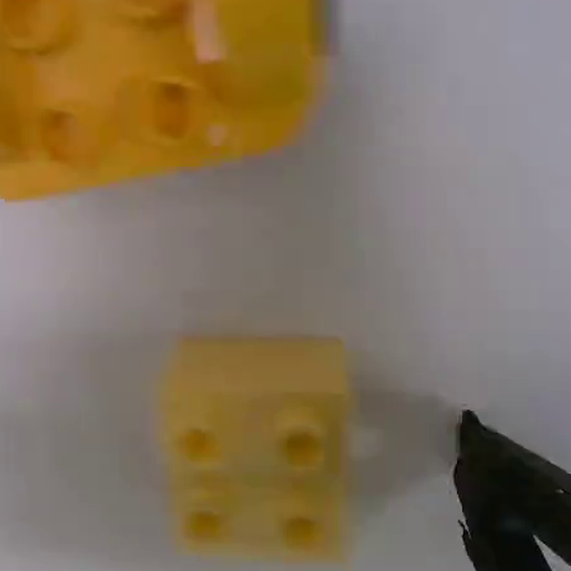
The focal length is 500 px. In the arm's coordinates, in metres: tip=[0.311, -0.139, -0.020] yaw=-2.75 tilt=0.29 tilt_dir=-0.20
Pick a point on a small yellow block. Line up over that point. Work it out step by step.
Small yellow block: pixel (257, 460)
Where the gripper would land: (214, 455)
Offset right in the picture ≈ 0.009 m
Offset up in the picture ≈ 0.006 m
Picture right, in the arm's axes = (cos(yaw), sin(yaw)) = (cos(-2.75), sin(-2.75)) = (-0.924, -0.382)
Picture up, in the arm's axes = (-sin(yaw), cos(yaw)) = (0.382, -0.924)
Move = offset right * picture right + offset up * picture up = 0.009 * (-0.924, -0.382) + 0.006 * (0.382, -0.924) = (-0.006, -0.009) m
Goal = tip + move = (0.311, -0.139) + (-0.006, -0.009) = (0.305, -0.148) m
Distance to move = sqrt((-0.006)^2 + (-0.009)^2) = 0.011 m
Lined up before moving (within 0.02 m)? 0.011 < 0.02, so yes
